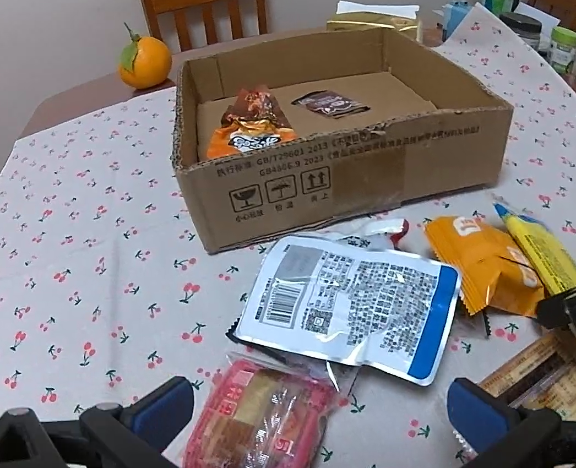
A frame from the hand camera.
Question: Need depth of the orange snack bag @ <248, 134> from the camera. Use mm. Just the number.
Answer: 340

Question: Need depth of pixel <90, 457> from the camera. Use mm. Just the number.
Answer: 82

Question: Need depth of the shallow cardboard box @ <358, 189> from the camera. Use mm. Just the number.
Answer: 285

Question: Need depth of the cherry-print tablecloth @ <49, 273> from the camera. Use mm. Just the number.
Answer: 302

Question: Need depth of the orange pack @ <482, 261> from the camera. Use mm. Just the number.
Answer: 208

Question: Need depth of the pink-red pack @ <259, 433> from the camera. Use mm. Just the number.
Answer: 175

